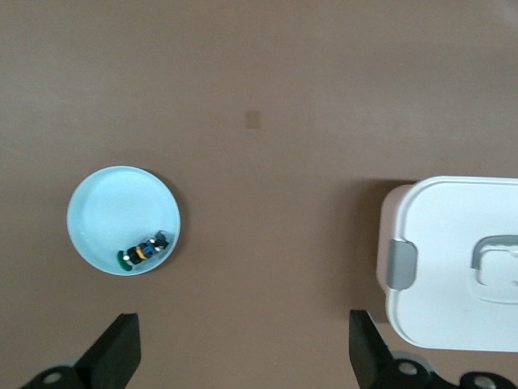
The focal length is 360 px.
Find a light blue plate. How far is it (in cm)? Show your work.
Location: (120, 205)
Endpoints: (67, 221), (180, 221)
Size in the image = 180 - 67 = 113 px
Actual size ≈ 18.8 cm
Distance = focal length * actual size / size in the image = 360 * 18.8 / 113 = 59.9 cm
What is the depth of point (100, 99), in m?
0.587
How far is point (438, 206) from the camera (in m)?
0.461
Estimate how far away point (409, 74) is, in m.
0.596
